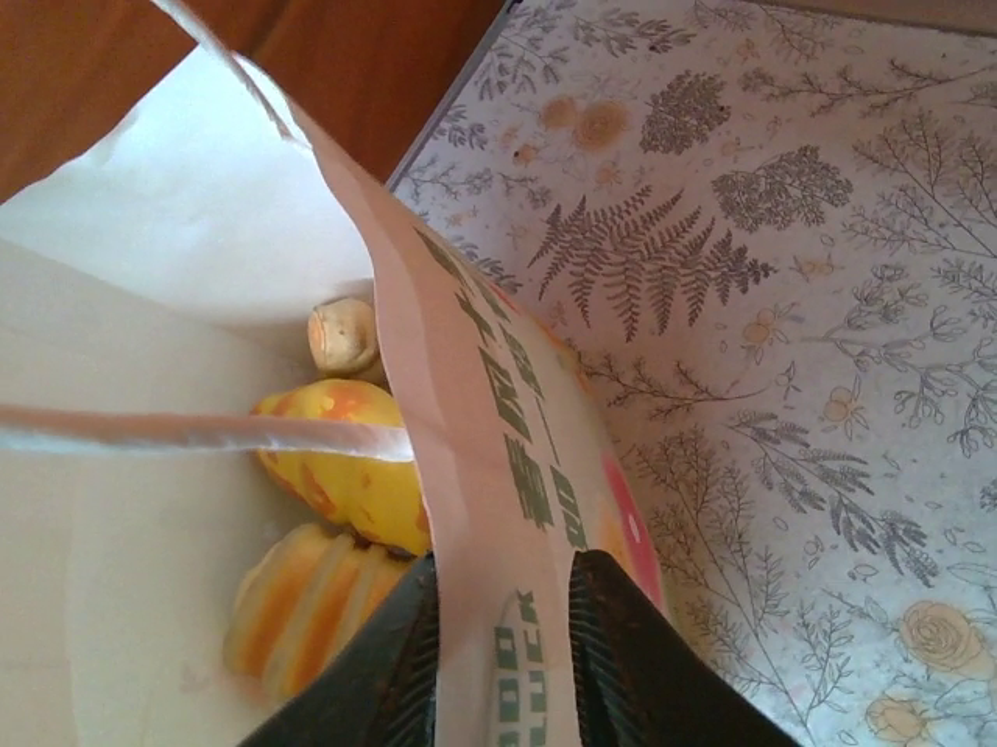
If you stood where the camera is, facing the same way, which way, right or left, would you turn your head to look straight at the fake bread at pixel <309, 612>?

left

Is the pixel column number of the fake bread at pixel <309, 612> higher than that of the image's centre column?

no

